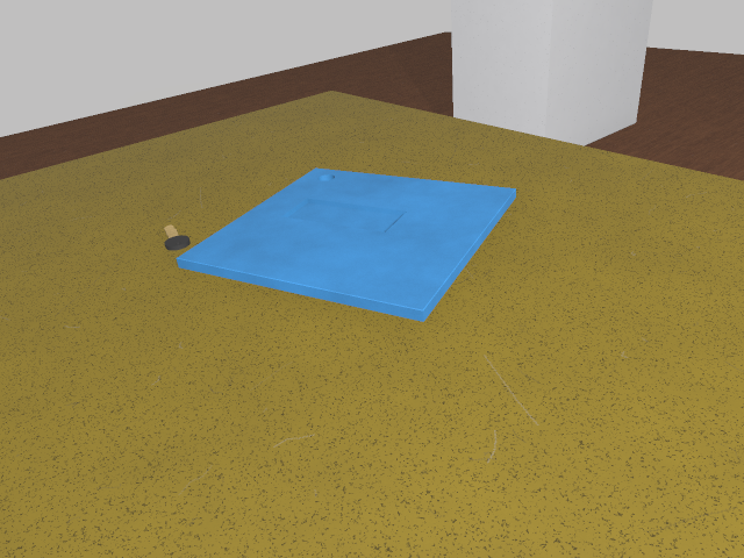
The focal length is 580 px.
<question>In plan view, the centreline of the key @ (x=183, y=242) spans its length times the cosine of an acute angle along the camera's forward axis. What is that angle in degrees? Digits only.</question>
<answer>33</answer>
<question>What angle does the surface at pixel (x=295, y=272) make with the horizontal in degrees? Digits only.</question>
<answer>0</answer>
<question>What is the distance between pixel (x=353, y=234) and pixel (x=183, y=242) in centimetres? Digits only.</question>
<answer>13.9</answer>
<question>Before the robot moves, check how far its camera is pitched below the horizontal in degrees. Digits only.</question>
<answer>31</answer>
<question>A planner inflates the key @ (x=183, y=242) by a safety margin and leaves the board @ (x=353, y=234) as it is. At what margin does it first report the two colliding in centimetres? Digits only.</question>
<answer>1.9</answer>
